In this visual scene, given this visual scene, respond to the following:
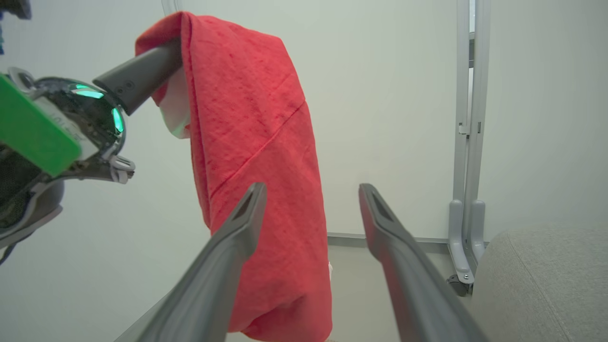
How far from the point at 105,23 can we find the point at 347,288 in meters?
1.09

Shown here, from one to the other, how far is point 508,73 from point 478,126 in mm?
157

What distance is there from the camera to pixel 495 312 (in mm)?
376

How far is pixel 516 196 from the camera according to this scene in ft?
2.32

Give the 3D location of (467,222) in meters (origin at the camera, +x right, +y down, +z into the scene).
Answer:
(0.553, 0.176, 0.773)

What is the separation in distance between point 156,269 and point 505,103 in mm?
1178

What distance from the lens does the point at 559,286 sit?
298mm

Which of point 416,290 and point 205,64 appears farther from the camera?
point 205,64

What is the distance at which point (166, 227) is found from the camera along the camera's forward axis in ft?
2.56

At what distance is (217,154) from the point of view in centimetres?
14.3

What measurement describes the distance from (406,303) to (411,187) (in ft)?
2.74

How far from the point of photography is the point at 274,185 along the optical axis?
16.1 centimetres

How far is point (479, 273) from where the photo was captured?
1.601 feet

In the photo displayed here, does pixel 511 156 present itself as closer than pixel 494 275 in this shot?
No

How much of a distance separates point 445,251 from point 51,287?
3.816 feet

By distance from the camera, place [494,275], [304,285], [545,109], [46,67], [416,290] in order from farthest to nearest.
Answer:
1. [545,109]
2. [46,67]
3. [494,275]
4. [304,285]
5. [416,290]

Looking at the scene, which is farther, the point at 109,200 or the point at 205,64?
the point at 109,200

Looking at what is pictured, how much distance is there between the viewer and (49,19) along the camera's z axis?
51.1cm

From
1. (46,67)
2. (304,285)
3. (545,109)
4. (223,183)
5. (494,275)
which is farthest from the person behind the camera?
(545,109)

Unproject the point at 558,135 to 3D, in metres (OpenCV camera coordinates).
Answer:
(0.724, -0.099, 0.624)

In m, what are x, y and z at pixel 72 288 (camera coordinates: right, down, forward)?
(-0.561, 0.288, 0.536)

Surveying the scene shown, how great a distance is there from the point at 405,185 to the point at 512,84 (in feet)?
1.37

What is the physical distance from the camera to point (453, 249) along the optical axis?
0.77m
